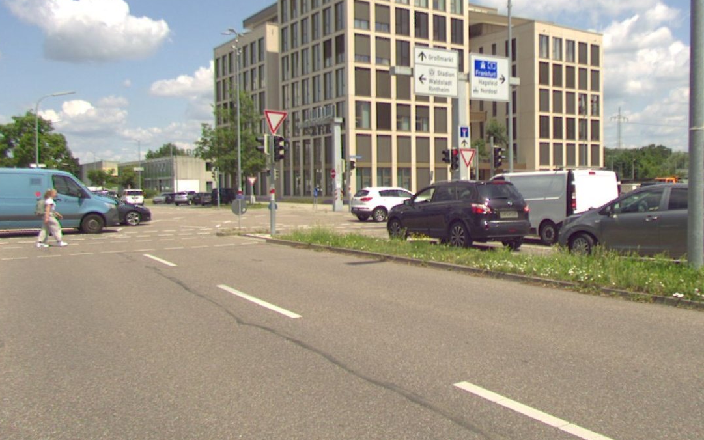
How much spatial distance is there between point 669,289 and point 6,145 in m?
57.4

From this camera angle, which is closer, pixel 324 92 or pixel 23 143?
pixel 23 143

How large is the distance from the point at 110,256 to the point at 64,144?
4600cm

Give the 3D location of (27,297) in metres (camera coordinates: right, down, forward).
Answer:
(-4.70, 1.09, 9.94)

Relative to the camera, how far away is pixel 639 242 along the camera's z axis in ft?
36.6

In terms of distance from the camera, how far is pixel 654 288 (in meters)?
7.44

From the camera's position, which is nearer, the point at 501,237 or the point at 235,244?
the point at 501,237

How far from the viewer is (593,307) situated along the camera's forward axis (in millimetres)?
7587

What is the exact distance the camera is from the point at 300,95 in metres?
78.6

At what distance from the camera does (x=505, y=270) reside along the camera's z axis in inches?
386

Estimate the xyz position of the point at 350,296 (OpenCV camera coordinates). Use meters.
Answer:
(-0.01, 1.03, 9.12)

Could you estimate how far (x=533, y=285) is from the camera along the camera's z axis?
9041 millimetres

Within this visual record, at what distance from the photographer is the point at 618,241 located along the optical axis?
37.5 feet

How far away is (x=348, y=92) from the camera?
6929cm

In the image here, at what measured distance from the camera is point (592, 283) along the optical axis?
8265 mm

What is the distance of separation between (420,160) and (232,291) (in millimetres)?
66141

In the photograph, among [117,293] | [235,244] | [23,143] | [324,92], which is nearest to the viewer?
[117,293]

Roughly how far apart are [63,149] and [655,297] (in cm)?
5627

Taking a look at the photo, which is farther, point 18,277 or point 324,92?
point 324,92

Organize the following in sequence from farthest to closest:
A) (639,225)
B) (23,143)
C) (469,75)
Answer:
(23,143) > (469,75) > (639,225)

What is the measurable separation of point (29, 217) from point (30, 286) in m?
8.32

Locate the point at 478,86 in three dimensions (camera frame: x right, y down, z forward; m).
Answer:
(5.02, -5.12, 25.29)

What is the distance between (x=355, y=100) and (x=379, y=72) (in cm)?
435
